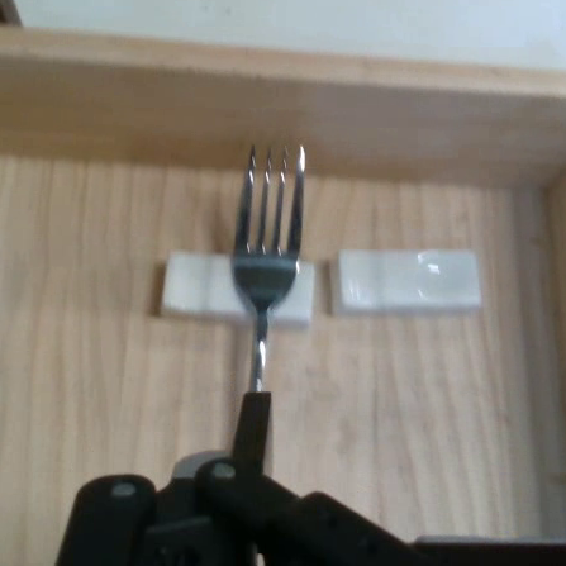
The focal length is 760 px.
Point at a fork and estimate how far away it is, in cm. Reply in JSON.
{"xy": [264, 270], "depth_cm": 37.5}
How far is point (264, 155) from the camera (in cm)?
39.7
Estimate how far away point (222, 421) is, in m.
0.37
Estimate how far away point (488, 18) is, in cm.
47.6
